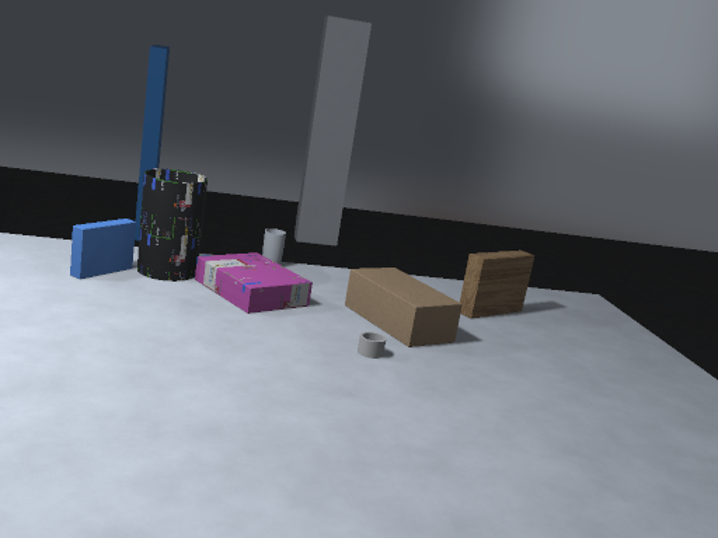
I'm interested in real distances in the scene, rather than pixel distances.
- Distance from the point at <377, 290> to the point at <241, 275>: 0.17 m
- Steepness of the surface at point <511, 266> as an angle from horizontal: 90°
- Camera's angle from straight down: 74°
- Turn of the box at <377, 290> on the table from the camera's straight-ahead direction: 36°
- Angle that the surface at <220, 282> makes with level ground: 90°
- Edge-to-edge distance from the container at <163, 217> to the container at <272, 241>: 0.11 m
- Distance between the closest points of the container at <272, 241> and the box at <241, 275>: 0.05 m
